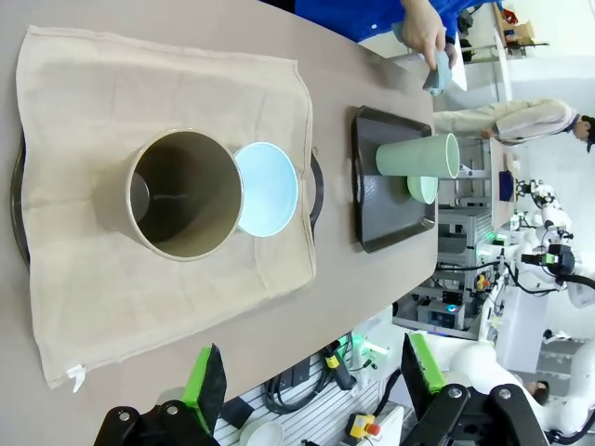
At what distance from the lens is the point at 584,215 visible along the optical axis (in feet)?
11.89

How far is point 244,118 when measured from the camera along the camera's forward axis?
1.420ft

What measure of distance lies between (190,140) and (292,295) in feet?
1.18

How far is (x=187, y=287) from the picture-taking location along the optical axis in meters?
0.38

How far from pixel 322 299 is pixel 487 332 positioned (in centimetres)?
212.1

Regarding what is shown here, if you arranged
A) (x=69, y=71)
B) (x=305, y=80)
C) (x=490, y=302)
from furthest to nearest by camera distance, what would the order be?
1. (x=490, y=302)
2. (x=305, y=80)
3. (x=69, y=71)

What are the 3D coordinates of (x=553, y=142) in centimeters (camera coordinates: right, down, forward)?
(391.9, -130.1, 396.5)

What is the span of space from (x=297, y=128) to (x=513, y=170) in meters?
2.61

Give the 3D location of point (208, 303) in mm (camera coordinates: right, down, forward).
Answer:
(-108, 93, 398)

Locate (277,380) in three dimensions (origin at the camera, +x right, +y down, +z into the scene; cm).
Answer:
(-4.3, 34.1, 70.0)

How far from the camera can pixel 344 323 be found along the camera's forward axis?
2.127 ft

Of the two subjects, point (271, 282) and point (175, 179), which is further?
point (271, 282)

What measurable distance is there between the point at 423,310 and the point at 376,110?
2.88m

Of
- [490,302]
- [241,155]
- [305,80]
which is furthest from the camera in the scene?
[490,302]

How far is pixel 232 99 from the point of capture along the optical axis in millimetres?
414

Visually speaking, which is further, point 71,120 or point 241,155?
point 241,155

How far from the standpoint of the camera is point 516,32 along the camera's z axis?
3.26m

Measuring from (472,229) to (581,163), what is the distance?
341.0 centimetres

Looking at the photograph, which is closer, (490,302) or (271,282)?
(271,282)

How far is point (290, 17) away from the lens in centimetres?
49.3

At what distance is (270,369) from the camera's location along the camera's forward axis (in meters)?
0.51

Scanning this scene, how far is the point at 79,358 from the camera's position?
286 mm

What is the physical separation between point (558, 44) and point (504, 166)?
286.9cm
